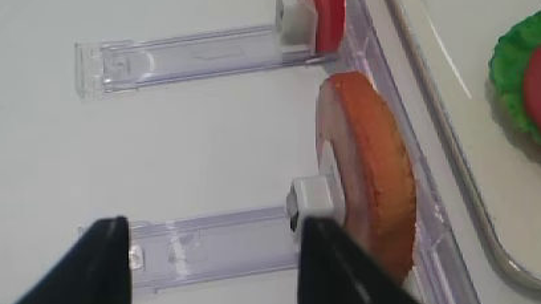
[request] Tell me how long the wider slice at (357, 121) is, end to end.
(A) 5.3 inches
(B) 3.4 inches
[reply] B
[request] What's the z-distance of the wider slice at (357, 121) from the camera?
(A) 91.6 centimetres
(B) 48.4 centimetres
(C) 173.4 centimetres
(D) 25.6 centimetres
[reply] D
